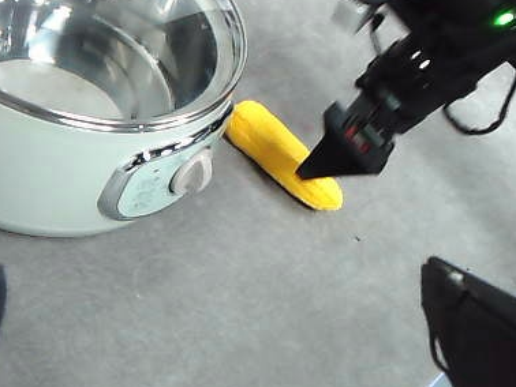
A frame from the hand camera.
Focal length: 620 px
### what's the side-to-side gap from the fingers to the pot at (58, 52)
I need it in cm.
left by 13.3

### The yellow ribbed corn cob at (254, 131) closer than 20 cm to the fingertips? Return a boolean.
False

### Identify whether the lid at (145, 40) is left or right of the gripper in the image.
left

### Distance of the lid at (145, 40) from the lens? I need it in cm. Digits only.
51.6

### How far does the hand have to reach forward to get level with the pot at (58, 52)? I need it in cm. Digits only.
41.0

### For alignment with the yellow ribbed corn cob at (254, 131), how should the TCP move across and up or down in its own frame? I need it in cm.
right by 3.7, down by 10.5

